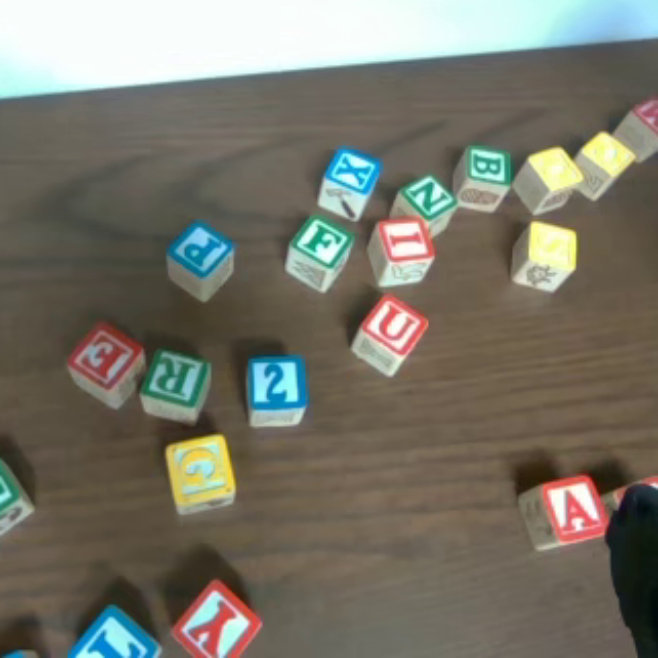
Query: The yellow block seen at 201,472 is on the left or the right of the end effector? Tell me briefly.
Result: Left for the yellow block seen at 201,472.
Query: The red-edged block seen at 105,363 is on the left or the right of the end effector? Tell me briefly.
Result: Left for the red-edged block seen at 105,363.
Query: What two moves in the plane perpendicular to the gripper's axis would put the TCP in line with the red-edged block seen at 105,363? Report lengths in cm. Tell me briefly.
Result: Move the gripper 9.5 cm left and 11.7 cm down.
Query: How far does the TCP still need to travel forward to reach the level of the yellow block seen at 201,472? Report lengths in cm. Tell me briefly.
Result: About 18.5 cm.
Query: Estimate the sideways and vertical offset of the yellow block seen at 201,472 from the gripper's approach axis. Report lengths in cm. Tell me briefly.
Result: The gripper should go 4.1 cm left and 15.4 cm down.
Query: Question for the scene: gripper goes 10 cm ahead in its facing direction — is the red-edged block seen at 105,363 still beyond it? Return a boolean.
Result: True
